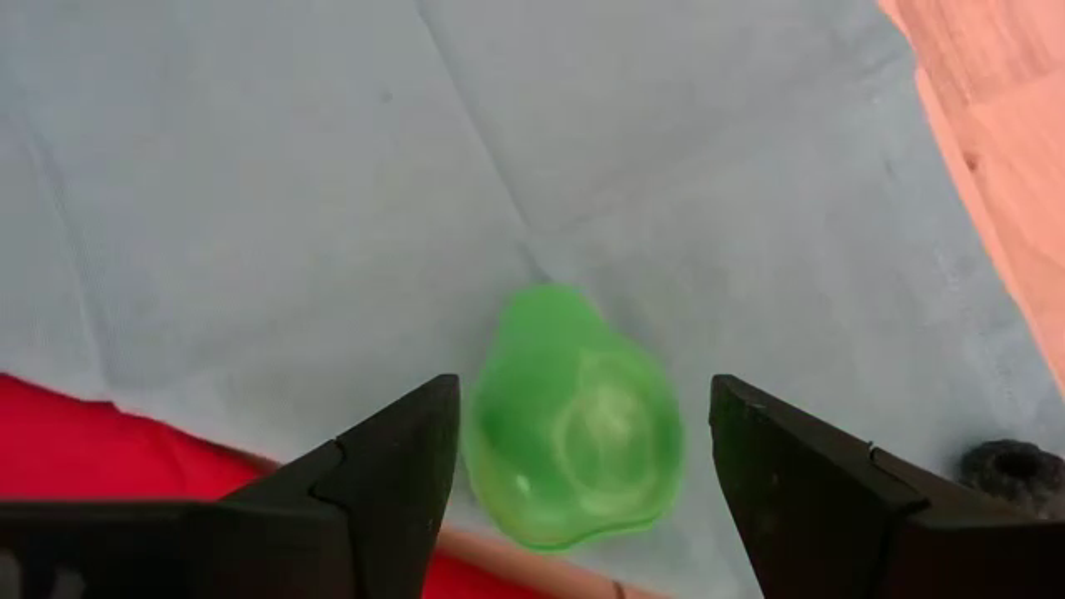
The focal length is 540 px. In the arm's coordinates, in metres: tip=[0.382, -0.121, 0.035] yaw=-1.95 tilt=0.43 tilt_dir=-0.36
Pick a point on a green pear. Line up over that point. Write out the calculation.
Green pear: at (573, 436)
Spot straight below the gripper: (587, 399)
Offset right in the image ≈ -0.003 m
Offset up in the image ≈ -0.006 m
Image right, in the arm's axes = (cos(yaw), sin(yaw)) = (cos(-1.95), sin(-1.95)) = (-0.370, -0.929)
Image up, in the arm's axes = (-sin(yaw), cos(yaw)) = (0.929, -0.370)
Move = offset right · image right + offset up · image up = -0.003 · (-0.370, -0.929) + (-0.006) · (0.929, -0.370) = (-0.004, 0.005) m
Target = tip + move = (0.382, -0.121) + (-0.004, 0.005) = (0.378, -0.116) m
Distance to move = √((-0.004)² + 0.005²) = 0.006 m
Lined up before moving (within 0.02 m)? 0.006 < 0.02, so yes
